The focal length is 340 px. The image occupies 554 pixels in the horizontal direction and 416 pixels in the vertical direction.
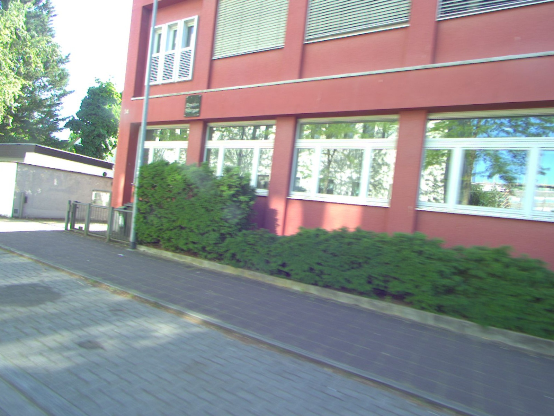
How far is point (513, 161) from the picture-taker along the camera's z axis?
1052 centimetres

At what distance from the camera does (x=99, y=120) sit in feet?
89.1

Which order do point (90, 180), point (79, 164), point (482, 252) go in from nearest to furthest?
point (482, 252) → point (90, 180) → point (79, 164)

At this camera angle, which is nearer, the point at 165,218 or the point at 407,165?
the point at 407,165

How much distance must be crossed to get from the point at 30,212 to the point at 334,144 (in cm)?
1149

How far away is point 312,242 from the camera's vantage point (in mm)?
6132

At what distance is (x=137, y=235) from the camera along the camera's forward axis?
8.54 m

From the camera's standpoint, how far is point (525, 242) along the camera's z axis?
6.08 meters

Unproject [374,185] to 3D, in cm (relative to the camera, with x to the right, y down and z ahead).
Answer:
(350, -76, 1241)

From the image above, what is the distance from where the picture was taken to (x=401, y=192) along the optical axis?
23.2ft

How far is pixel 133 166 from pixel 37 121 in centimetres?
2100

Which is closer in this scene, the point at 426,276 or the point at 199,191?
the point at 426,276

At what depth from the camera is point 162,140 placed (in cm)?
1288

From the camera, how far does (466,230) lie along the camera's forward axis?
6557 mm

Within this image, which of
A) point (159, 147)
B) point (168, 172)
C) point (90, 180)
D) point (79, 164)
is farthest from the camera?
point (79, 164)

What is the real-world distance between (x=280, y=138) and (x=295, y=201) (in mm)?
1607

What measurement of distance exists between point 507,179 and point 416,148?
6.20 meters

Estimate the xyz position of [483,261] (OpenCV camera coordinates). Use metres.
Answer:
(3.09, 0.77, 5.13)

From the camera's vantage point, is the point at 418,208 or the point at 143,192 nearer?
the point at 418,208

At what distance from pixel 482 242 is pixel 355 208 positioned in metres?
2.49

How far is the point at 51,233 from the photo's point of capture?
975 centimetres

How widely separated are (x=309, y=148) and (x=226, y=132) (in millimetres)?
3738

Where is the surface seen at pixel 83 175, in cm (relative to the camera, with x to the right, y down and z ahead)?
(-928, -151, 1630)
